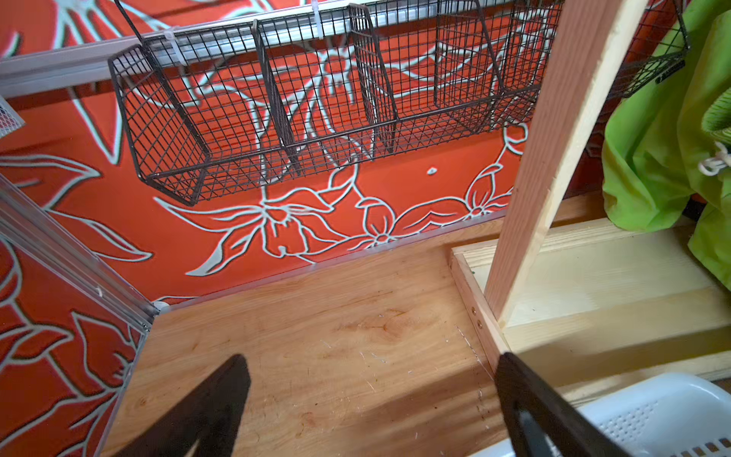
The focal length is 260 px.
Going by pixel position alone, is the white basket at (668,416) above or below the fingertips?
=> below
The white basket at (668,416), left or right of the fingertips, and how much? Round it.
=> 0.31 m to the right
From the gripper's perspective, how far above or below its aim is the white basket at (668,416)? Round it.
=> 0.20 m down
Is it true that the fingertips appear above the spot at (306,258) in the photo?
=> no
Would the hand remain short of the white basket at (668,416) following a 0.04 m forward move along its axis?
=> yes
